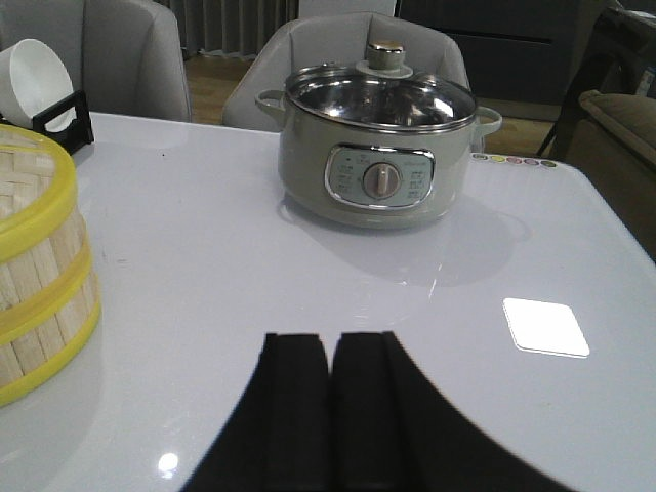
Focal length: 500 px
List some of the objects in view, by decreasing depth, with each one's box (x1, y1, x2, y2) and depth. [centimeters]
- brown cushion: [579, 90, 656, 166], 138.5 cm
- brown cushion: [565, 119, 656, 260], 134.5 cm
- gray upholstered chair: [222, 12, 468, 131], 95.6 cm
- gray upholstered chair: [0, 0, 192, 121], 93.7 cm
- black cup rack: [32, 90, 94, 155], 73.4 cm
- white cup: [0, 39, 75, 132], 68.9 cm
- gray electric cooking pot: [256, 65, 501, 229], 54.1 cm
- bamboo steamer basket: [0, 125, 100, 406], 38.4 cm
- black cup rack: [182, 332, 569, 492], 8.7 cm

